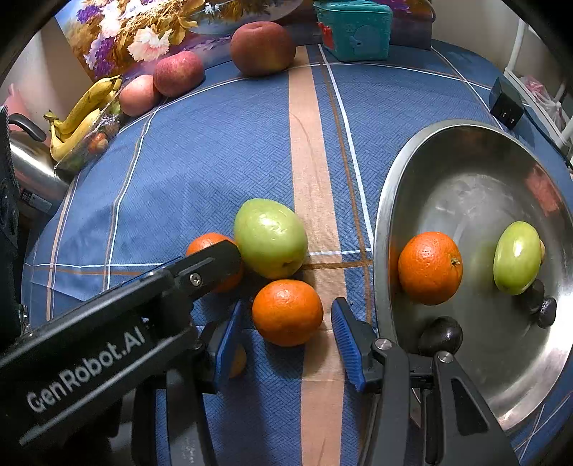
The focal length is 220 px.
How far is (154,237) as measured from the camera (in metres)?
0.164

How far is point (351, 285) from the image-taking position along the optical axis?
0.404ft

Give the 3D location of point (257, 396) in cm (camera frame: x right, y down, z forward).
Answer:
(-1.8, 9.5, 11.6)

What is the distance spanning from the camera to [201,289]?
3.68 inches

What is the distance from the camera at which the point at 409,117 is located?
0.476 feet

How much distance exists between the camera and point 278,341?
0.339ft

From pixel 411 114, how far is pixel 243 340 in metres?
0.226

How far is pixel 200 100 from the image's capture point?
0.209m

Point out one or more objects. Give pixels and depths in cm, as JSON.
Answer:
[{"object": "steel bowl", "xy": [385, 222], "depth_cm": 9.9}]

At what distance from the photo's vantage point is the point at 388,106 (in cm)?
15.2

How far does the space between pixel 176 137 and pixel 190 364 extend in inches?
8.81

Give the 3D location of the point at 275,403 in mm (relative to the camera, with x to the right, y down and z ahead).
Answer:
(-6, 98, 112)

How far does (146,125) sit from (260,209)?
0.840 feet

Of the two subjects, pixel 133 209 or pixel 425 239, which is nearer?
pixel 425 239

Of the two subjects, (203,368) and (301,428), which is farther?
(301,428)

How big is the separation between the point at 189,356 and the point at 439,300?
11.6cm

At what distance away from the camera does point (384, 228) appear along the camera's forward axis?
0.098m

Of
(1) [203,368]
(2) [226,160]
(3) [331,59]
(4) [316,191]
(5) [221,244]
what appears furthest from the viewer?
(3) [331,59]
